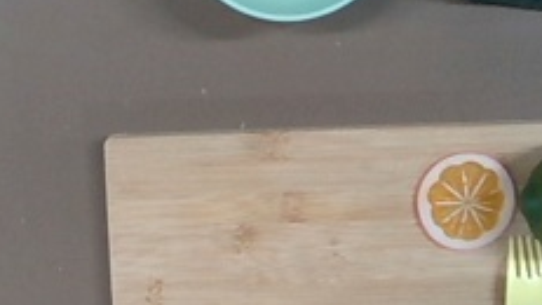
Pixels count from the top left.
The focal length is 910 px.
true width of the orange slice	5.8 cm
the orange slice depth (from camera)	53.4 cm
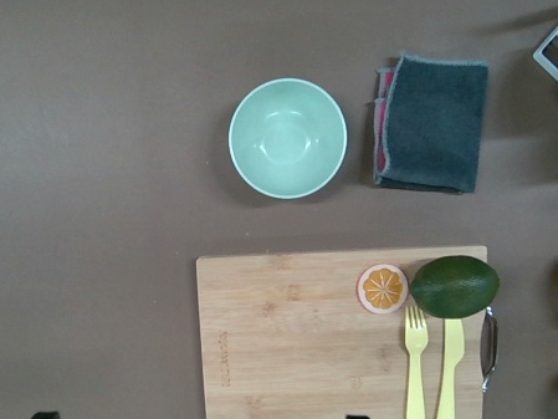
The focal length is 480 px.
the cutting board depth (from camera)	56.8 cm
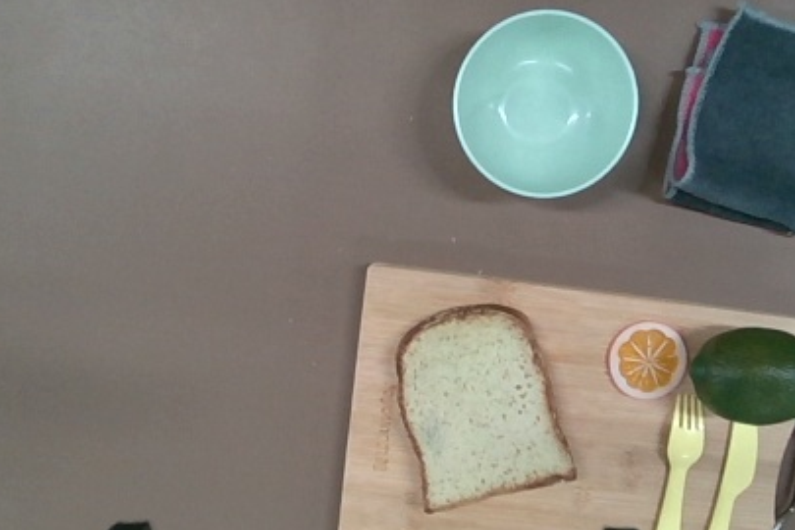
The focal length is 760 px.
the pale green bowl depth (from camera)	54.0 cm
